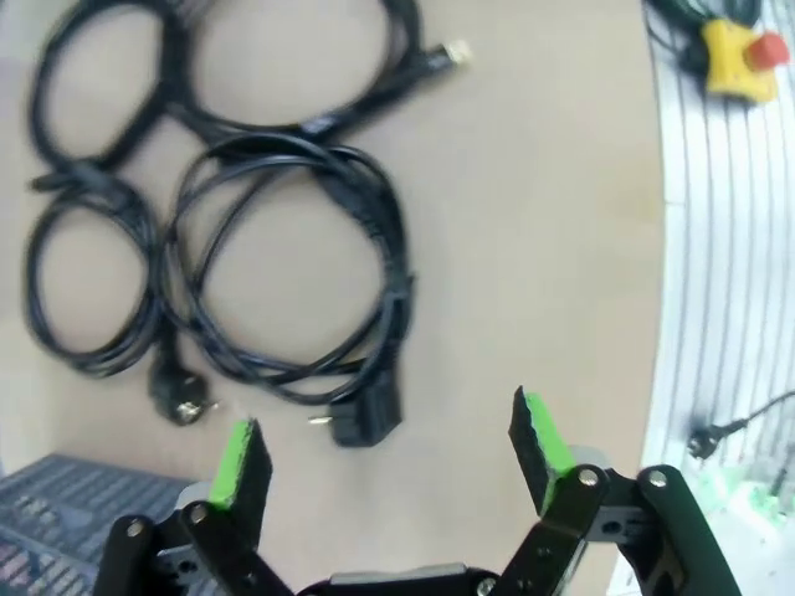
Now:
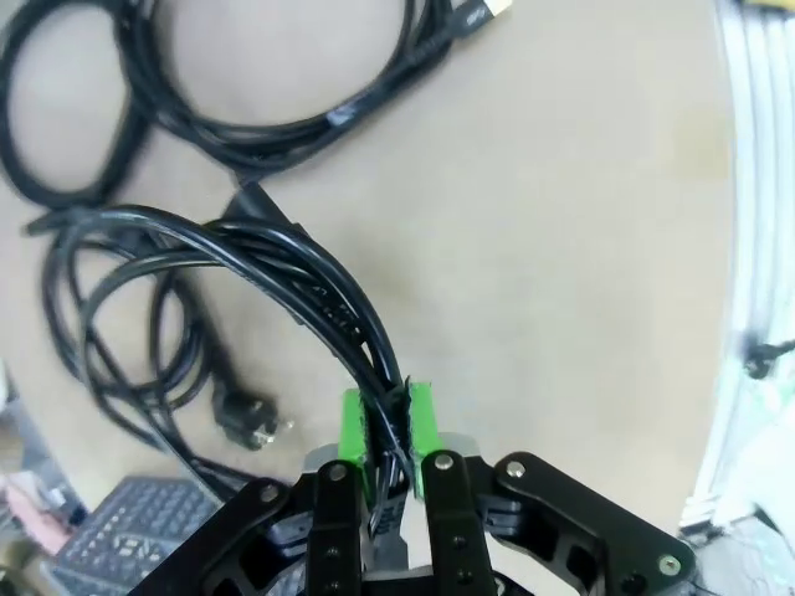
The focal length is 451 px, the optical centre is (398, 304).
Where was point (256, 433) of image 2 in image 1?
[182, 407]
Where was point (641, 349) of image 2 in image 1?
[567, 381]
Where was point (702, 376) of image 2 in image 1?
[632, 420]
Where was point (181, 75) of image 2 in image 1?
[198, 78]
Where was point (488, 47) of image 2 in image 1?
[447, 90]
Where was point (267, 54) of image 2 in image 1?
[270, 73]
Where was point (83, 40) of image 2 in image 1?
[126, 34]
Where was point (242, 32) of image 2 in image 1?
[254, 53]
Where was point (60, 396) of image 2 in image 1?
[13, 355]
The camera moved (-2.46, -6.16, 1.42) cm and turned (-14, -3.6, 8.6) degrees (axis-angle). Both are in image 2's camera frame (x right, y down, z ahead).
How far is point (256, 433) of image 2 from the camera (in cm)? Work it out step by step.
Match in image 1: (182, 407)
Lens distortion: too large to triangulate
Depth ≈ 26.2 cm
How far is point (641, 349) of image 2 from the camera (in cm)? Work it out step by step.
Match in image 1: (567, 381)
Lens distortion: too large to triangulate
Depth ≈ 24.8 cm
